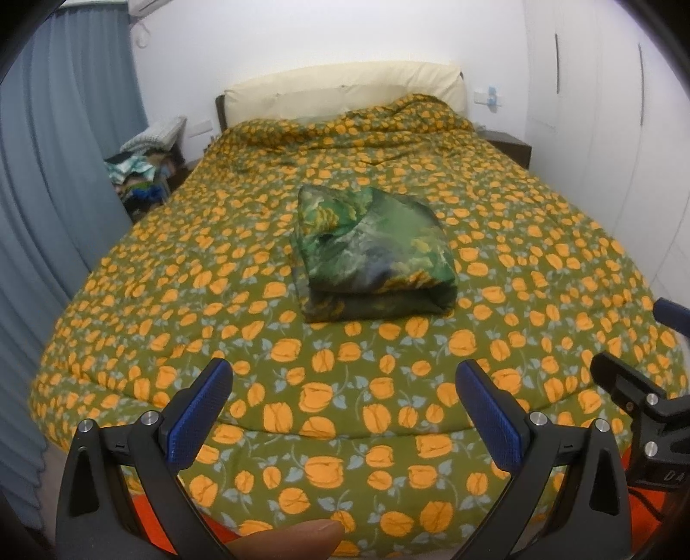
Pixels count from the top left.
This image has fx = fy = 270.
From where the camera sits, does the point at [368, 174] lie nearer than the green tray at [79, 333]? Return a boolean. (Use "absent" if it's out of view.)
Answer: absent
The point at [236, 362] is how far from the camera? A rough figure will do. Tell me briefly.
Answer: Its depth is about 409 millimetres.
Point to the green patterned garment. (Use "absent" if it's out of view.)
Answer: [373, 254]
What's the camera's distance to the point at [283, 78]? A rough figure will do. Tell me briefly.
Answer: It's 1370 millimetres away.
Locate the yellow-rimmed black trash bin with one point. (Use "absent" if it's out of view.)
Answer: absent
